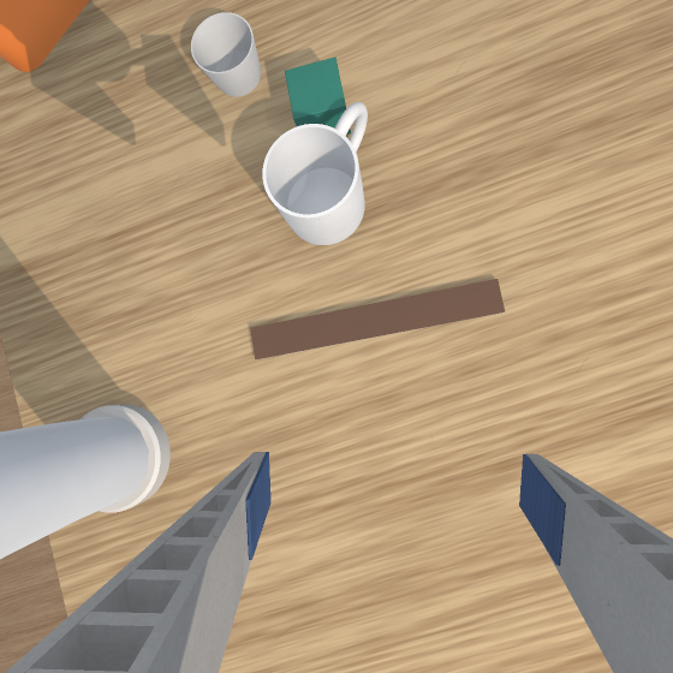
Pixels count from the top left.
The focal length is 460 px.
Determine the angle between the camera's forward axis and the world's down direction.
around 9 degrees

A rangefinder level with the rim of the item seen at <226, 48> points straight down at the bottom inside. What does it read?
around 1.5 inches

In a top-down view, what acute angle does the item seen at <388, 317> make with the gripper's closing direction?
around 10 degrees

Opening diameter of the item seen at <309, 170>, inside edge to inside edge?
around 2.6 inches

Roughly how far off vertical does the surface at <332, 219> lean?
around 0 degrees

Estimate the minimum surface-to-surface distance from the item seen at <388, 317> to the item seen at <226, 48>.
around 8.4 inches

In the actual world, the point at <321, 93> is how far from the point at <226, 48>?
around 4.9 inches

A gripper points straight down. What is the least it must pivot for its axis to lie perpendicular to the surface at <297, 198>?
around 0 degrees

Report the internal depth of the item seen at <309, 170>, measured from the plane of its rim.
around 2.5 inches

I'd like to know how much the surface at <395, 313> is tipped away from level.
around 0 degrees

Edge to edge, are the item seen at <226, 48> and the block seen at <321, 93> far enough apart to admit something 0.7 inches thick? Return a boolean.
true

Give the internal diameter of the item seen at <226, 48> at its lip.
around 2.1 inches

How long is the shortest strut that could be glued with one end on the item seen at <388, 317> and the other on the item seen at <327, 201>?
around 2.3 inches

